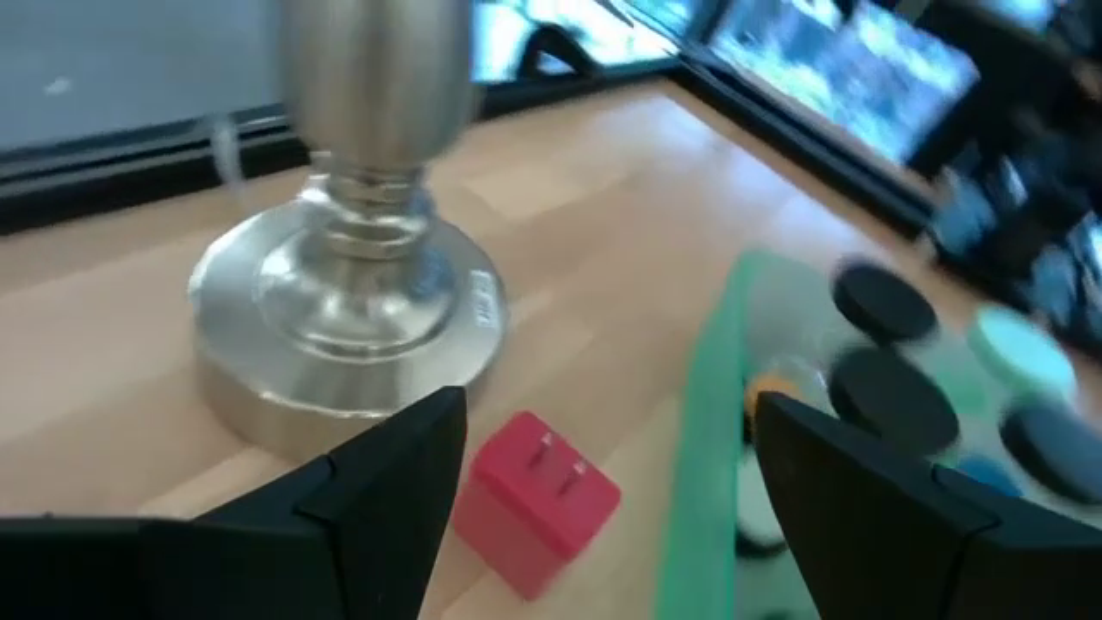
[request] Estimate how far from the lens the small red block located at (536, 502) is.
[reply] 17.4 cm
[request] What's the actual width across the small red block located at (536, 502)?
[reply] 4.5 cm
